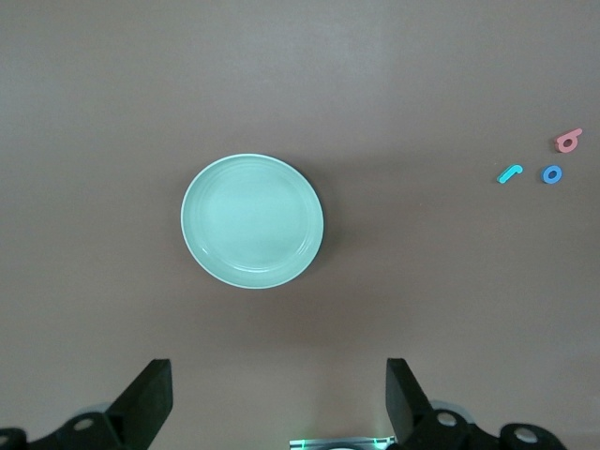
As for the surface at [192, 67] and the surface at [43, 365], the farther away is the surface at [43, 365].
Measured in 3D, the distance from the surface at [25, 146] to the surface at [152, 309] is 0.295 metres.
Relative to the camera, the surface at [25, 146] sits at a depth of 0.500 metres.
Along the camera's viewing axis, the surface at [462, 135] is 0.484 metres out.
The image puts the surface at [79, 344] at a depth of 0.609 metres.
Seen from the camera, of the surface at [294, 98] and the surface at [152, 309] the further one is the surface at [152, 309].
